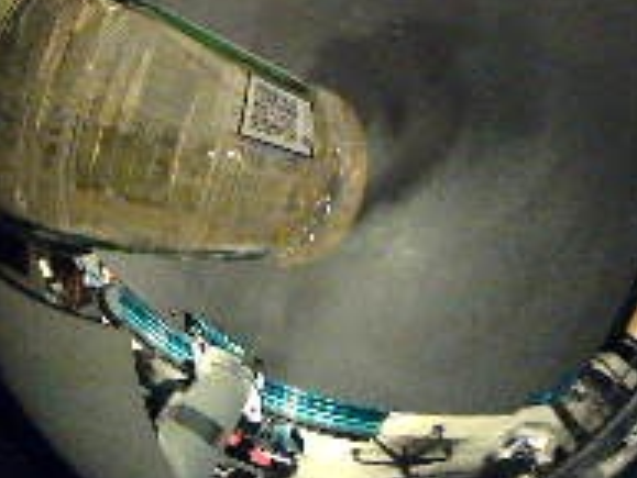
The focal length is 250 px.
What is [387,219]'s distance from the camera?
0.773 feet

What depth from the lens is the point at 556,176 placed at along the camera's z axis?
0.18m

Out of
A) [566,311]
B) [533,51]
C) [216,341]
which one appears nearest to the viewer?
[533,51]

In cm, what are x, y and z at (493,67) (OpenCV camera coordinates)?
(16.8, -15.7, 16.1)

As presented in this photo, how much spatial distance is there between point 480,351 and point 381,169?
240 mm

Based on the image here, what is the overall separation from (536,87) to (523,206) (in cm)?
12.8

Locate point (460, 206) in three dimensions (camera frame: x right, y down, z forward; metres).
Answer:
(0.133, -0.024, 0.214)

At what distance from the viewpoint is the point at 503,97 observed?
169 mm

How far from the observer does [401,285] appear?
0.25 m

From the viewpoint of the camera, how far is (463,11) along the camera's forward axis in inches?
5.85

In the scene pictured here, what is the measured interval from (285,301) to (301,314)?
22mm

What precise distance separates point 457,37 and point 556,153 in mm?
164

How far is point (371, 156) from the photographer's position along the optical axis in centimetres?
22.2

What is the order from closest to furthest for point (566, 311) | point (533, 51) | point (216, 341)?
point (533, 51)
point (566, 311)
point (216, 341)

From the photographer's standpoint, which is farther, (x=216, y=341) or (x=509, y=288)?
(x=216, y=341)

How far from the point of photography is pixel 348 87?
0.21 meters

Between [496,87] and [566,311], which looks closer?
[496,87]

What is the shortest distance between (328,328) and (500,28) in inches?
14.75

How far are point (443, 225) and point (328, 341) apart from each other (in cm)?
17.8

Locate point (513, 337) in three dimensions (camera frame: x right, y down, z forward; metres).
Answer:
(0.210, 0.138, 0.244)

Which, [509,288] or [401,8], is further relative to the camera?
[509,288]

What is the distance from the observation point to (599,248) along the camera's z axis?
0.19 metres

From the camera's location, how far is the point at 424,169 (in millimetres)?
213
